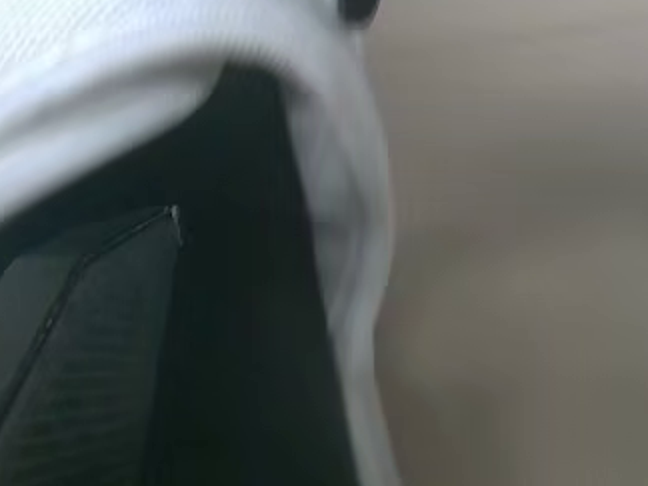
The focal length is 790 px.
Point (357, 407) sits 10.5 cm from the camera.
The vector from point (357, 407) to point (515, 423) has a length of 2.1 cm.
Looking through the camera, point (515, 423) is about 10.5 cm away.
